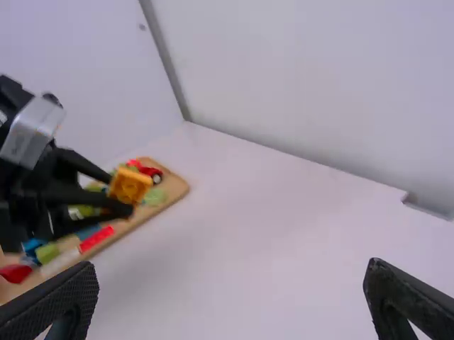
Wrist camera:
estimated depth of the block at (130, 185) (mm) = 247
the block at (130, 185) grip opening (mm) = 31
